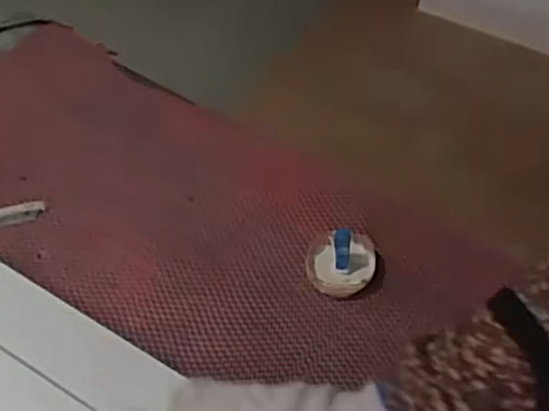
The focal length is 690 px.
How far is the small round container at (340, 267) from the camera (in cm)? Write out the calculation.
Edges: (304, 262), (377, 262)
Physical size ≈ 6.6 cm
Size in the image = 377 − 304 = 73 px
Depth = focal length × physical size / size in the image = 690 × 6.6 / 73 = 62.4 cm
